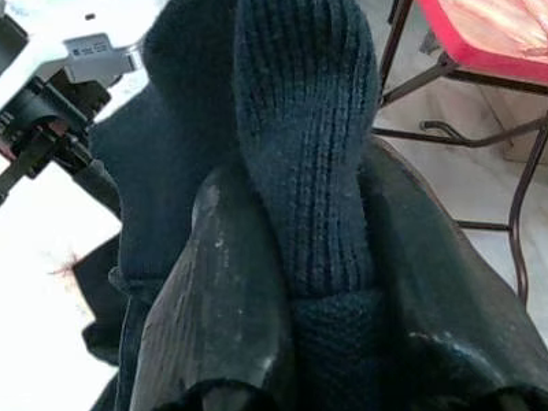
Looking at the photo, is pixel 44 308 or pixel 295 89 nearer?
pixel 295 89

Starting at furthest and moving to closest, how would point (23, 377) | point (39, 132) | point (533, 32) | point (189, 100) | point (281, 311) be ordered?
1. point (23, 377)
2. point (533, 32)
3. point (39, 132)
4. point (189, 100)
5. point (281, 311)

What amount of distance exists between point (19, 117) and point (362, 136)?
0.774 feet

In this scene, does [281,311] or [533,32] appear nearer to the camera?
[281,311]

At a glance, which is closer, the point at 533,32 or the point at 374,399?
the point at 374,399

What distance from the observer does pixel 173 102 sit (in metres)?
0.103

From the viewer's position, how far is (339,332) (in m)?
0.060

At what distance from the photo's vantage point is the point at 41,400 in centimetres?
78.7

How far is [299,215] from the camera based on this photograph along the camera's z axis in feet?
0.209

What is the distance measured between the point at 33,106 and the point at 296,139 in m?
0.230

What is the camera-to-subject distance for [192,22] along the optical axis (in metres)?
0.084

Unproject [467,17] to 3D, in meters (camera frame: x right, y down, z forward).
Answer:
(0.176, -0.171, 0.508)

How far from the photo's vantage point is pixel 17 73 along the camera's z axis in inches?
9.95

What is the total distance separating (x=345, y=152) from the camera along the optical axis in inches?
2.62

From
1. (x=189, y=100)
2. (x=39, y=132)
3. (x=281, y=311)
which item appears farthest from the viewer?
(x=39, y=132)

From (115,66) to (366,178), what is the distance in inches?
8.53

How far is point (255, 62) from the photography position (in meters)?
0.068

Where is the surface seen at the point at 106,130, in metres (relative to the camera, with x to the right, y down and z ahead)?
(-0.042, -0.019, 0.137)

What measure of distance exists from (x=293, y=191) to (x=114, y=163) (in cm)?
8.3

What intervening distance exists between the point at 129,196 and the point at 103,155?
0.014m

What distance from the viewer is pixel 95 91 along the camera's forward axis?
0.890 ft

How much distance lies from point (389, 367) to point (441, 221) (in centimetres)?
1.8

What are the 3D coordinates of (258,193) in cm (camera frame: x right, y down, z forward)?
(-0.2, -0.1, 6.9)
